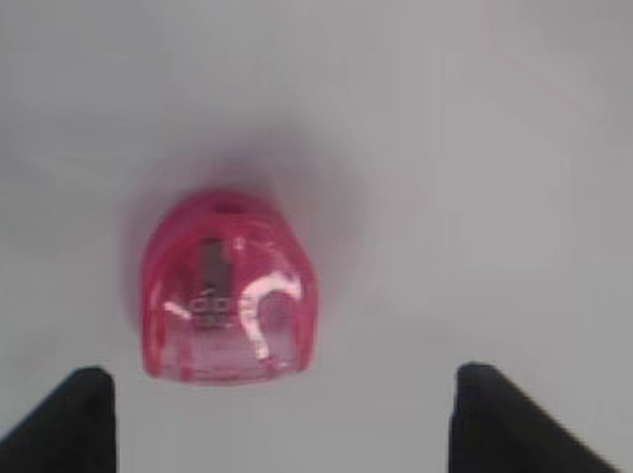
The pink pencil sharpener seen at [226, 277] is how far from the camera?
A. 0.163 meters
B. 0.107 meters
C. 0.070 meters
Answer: A
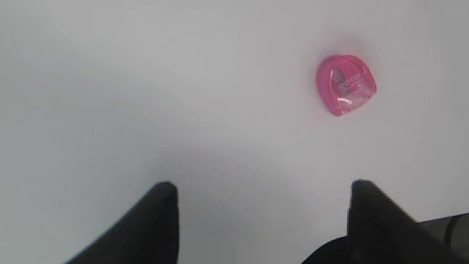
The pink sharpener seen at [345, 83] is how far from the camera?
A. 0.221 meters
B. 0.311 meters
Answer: B
